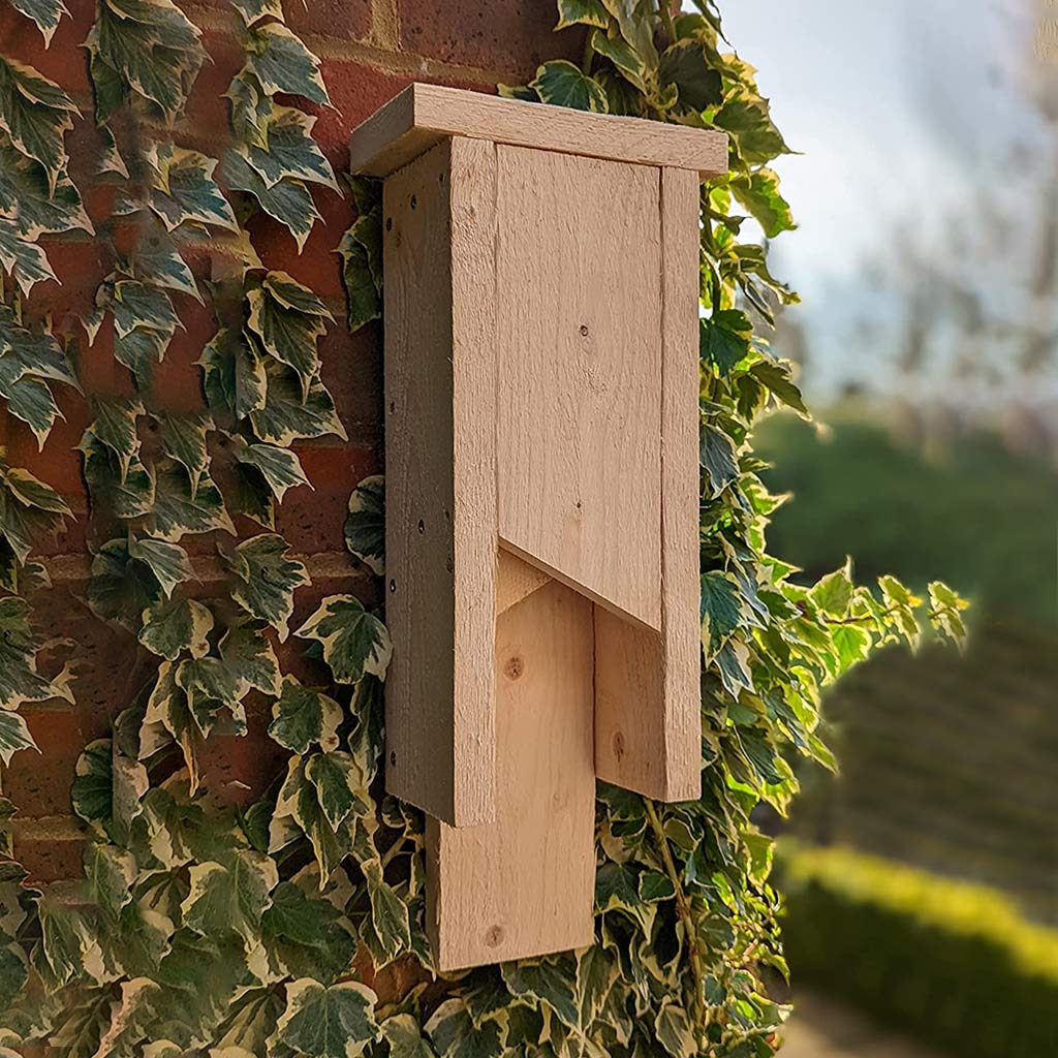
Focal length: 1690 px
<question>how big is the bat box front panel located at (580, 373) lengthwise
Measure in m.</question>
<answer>0.159</answer>
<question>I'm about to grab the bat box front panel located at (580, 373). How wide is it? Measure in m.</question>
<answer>0.058</answer>
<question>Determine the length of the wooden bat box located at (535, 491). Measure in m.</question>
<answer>0.308</answer>
